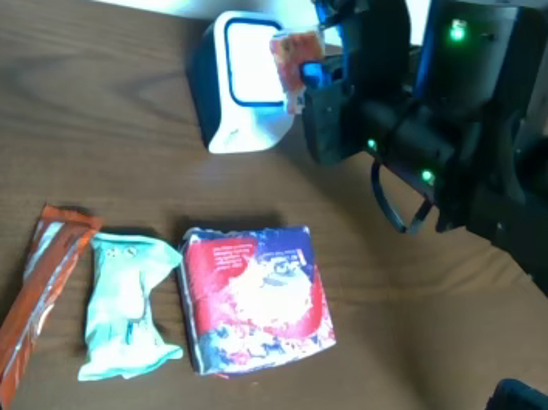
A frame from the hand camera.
Q: How far from the camera would you say the bar wrapper at [257, 313] is in inches?
A: 17.0
Q: the bar wrapper at [257, 313] how wide
I need it in inches.
A: 5.1
